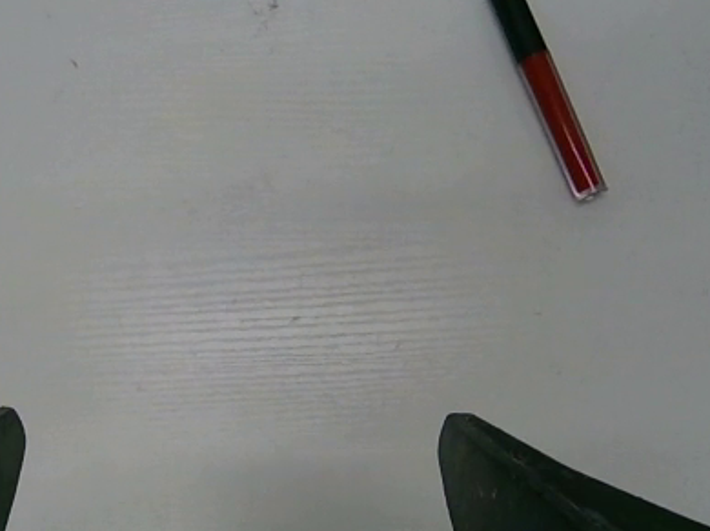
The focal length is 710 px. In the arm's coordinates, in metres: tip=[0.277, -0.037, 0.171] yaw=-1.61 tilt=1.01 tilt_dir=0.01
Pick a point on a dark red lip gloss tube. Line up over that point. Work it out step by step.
Dark red lip gloss tube: pixel (537, 68)
Spot straight below the gripper: (271, 430)
Gap right in the picture ≈ 0.112 m
Gap up in the picture ≈ 0.153 m
Picture right, in the arm's axes = (cos(yaw), sin(yaw)) = (cos(-1.61), sin(-1.61)) = (-0.039, -0.999)
Picture up, in the arm's axes = (-sin(yaw), cos(yaw)) = (0.999, -0.039)
Move = gap right × picture right + gap up × picture up = 0.112 × (-0.039, -0.999) + 0.153 × (0.999, -0.039) = (0.148, -0.118) m
Target = tip + move = (0.277, -0.037) + (0.148, -0.118) = (0.425, -0.155) m
Distance to move = √(0.148² + (-0.118)²) = 0.189 m
Lined up already (within 0.02 m)? 0.189 ≥ 0.02, so no
